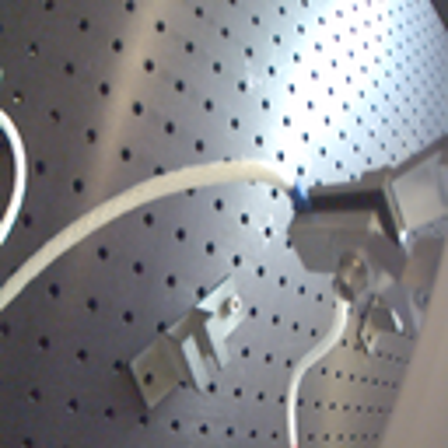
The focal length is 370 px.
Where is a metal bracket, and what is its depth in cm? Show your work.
Position in the image: (176, 355)
Edge pixels: (144, 394), (239, 311)
Span in pixels = √((239 − 144)² + (394 − 311)²) = 126 px
True span ≈ 8.3 cm
Distance from the camera = focal length × true span ÷ span in pixels = 370 × 8.3 ÷ 126 = 24.4 cm
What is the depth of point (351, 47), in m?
0.367
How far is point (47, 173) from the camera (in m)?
0.197
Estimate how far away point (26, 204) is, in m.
0.190
